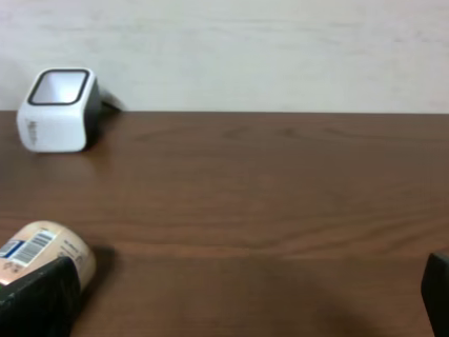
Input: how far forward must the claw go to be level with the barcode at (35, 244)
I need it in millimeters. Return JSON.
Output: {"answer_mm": 118}
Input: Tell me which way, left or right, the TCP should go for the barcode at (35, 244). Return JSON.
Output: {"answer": "left"}
